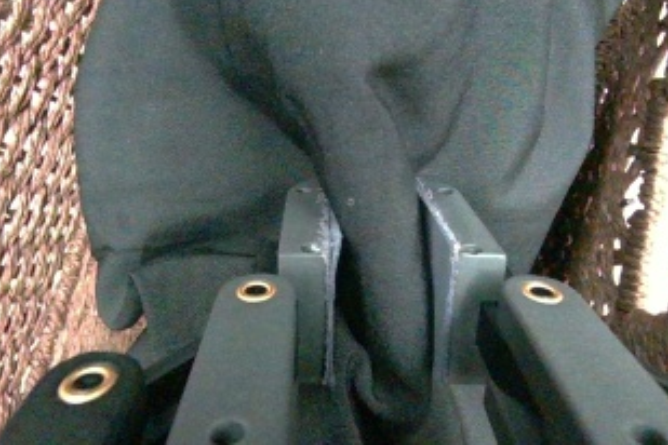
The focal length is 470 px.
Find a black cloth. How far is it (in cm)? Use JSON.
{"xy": [357, 57], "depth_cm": 7.8}
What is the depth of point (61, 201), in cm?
24.0
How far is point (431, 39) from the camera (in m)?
0.080
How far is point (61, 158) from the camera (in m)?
0.230
